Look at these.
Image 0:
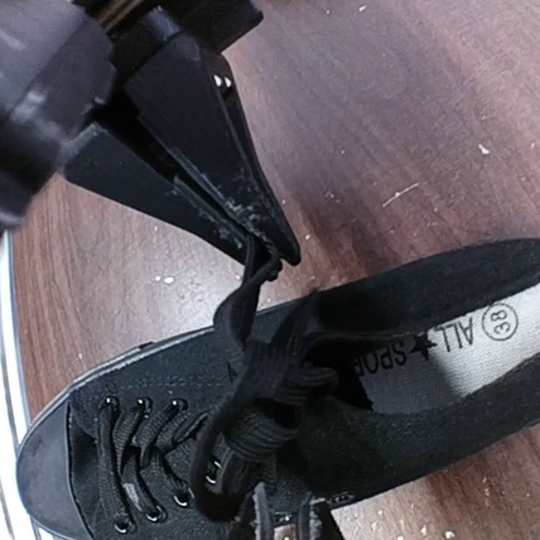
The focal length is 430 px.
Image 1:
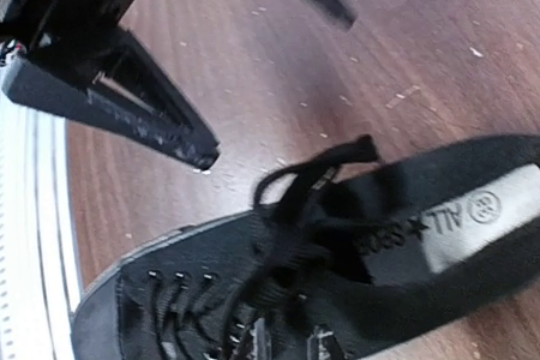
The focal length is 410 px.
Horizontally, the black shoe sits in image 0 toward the right.
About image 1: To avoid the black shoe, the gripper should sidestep left.
